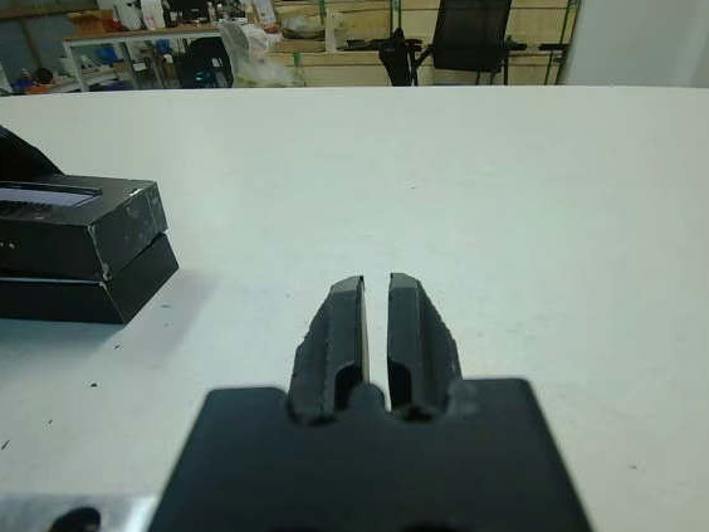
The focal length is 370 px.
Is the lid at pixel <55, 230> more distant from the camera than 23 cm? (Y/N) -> N
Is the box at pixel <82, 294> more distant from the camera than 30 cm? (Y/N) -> N
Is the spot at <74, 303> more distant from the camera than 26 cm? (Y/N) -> N
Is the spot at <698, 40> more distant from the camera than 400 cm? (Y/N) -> N
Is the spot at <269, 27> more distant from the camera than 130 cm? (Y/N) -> Y
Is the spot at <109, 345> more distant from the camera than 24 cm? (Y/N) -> N
